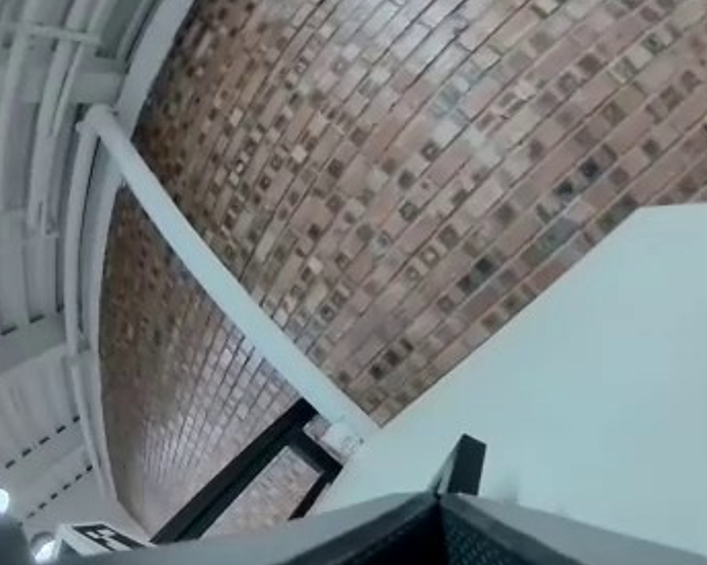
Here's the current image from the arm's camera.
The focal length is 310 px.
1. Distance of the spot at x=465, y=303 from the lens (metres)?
0.781 m from the camera.
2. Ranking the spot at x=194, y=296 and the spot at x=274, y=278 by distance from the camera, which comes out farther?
The farther one is the spot at x=194, y=296.
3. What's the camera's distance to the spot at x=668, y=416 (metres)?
The camera is 0.099 m from the spot at x=668, y=416.
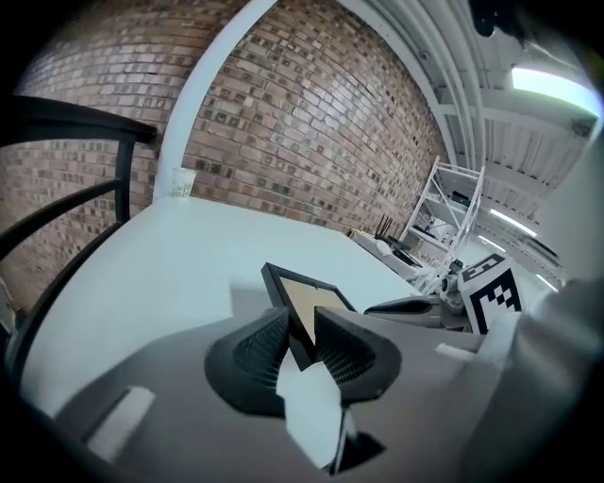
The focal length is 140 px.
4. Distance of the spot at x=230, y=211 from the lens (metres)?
0.423 m from the camera.
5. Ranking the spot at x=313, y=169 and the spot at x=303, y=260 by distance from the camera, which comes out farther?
The farther one is the spot at x=313, y=169.
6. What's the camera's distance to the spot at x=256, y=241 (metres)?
The camera is 0.324 m from the spot at x=256, y=241.
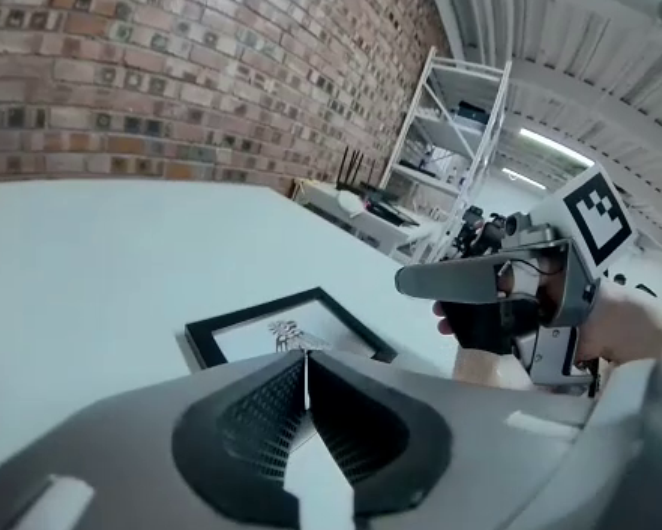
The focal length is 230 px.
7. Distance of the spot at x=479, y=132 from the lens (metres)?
1.288 m from the camera.
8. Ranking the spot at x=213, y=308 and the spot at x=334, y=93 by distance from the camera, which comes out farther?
The farther one is the spot at x=334, y=93.
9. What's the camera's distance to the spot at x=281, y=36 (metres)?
The camera is 0.576 m from the spot at x=281, y=36.
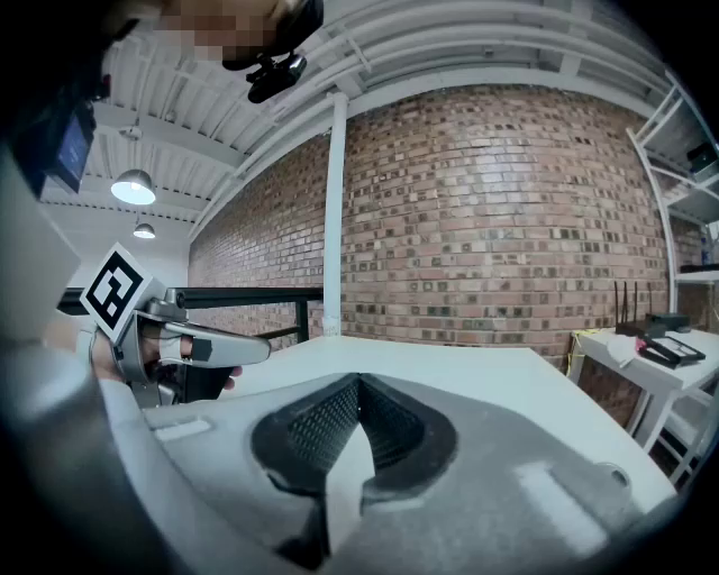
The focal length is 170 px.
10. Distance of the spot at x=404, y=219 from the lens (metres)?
0.873 m from the camera.
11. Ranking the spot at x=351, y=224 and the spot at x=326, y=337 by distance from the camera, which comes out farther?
The farther one is the spot at x=351, y=224.
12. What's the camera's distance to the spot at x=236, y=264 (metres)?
The camera is 1.775 m from the spot at x=236, y=264.
